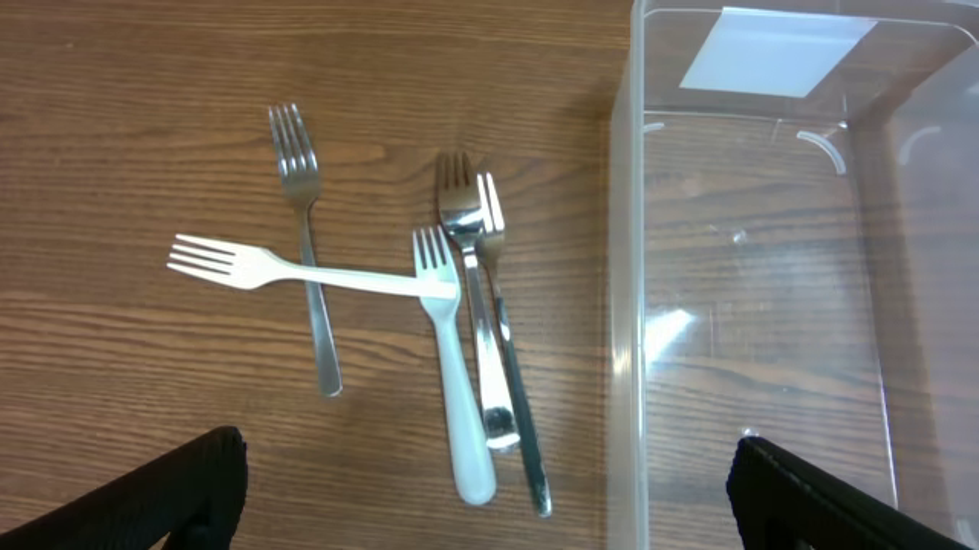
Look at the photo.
**With the camera turned upside down around its lens axis, which side of the metal fork at column 461, row 208 would the white plastic fork at column 233, row 265 be on, left or right?**
right

**A cursor meant for the metal fork at column 461, row 208 was placed on the white plastic fork at column 233, row 265 by mistake. Which direction, as seen in this photo, corrects it: right or left?**
right

